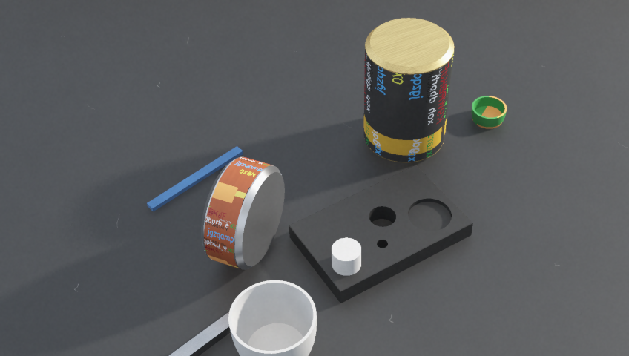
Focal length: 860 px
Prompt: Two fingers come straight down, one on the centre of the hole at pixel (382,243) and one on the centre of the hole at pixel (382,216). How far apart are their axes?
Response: 2.9 cm

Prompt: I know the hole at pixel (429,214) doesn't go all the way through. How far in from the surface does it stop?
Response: 0.4 cm

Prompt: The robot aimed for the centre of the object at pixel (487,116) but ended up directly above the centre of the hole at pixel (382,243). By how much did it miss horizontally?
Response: 19.5 cm

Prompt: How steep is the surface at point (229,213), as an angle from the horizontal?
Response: 41°

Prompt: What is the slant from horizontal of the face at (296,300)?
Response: 86°

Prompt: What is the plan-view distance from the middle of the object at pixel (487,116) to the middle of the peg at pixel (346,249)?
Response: 22.8 cm

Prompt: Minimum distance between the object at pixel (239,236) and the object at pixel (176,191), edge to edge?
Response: 6.1 cm

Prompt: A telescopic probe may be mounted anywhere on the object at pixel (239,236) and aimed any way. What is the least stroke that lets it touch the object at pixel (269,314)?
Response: 3.1 cm

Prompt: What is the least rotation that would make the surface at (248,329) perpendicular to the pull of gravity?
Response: 70°

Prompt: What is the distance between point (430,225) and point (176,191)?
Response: 22.2 cm

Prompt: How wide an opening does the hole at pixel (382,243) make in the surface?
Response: 0.9 cm

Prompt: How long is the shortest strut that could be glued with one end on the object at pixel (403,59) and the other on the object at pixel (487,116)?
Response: 3.0 cm

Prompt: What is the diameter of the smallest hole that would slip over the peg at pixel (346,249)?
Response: 2.3 cm

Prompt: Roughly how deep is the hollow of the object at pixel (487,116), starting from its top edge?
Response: 1.1 cm

